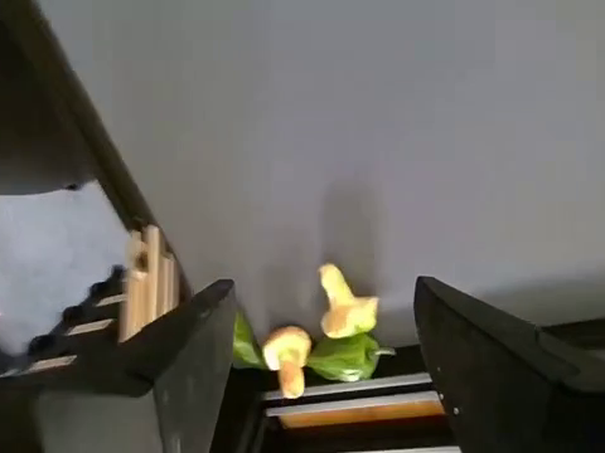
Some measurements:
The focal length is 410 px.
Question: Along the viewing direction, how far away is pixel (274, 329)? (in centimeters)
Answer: About 24.7cm.

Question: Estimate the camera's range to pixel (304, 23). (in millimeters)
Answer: Close to 167mm.

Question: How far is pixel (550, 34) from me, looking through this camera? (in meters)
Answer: About 0.150m from the camera.

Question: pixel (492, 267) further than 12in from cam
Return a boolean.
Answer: False

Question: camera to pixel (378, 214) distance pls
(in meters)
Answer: Estimated at 0.198m.

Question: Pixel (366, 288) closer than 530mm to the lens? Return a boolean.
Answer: True

